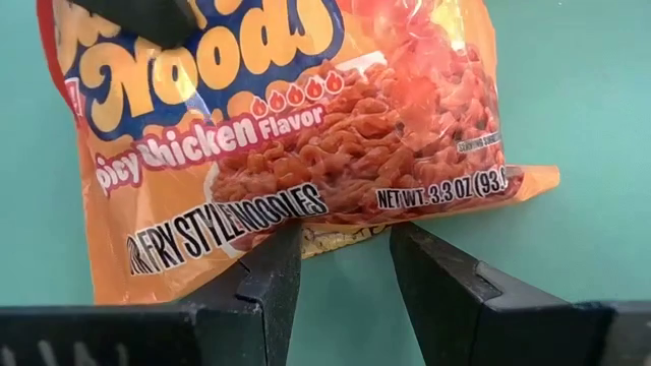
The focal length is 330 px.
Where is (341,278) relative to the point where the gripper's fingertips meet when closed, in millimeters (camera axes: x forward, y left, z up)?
(3, 5, -13)

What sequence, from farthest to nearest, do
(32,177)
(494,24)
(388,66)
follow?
(32,177) > (494,24) > (388,66)

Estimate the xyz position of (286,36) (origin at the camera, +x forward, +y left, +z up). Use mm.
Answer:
(86, 10, 39)

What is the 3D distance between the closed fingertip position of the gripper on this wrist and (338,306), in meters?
0.02

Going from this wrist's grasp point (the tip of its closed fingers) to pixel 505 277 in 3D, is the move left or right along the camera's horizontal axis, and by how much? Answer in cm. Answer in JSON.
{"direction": "right", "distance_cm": 2.7}

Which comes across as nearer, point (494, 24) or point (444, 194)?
point (444, 194)

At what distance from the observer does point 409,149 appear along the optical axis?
90 millimetres

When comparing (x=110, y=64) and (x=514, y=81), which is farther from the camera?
(x=514, y=81)

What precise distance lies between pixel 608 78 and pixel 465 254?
94 mm

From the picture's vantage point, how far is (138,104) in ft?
0.30

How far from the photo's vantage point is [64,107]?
0.16 metres

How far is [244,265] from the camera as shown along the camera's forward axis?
0.238 ft

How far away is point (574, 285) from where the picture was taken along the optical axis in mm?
99

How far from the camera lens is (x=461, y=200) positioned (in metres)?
0.09

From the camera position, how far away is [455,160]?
0.09 metres

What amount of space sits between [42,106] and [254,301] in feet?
0.59

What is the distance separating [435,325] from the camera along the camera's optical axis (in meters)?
0.08

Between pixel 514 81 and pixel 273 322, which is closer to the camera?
pixel 273 322

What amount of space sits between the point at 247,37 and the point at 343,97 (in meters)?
0.03

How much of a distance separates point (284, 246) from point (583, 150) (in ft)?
0.34

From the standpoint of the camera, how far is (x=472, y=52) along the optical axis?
0.305 feet

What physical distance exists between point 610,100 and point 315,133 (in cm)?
10.5

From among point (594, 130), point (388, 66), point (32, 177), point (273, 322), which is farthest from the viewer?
point (32, 177)

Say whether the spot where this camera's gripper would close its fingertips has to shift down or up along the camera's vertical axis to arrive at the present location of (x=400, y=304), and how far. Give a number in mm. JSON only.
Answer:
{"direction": "down", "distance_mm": 20}

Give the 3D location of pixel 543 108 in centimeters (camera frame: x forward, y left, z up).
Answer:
(11.8, -7.8, 2.7)

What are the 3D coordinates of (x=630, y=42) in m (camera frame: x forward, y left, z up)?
(0.119, -0.111, 0.052)
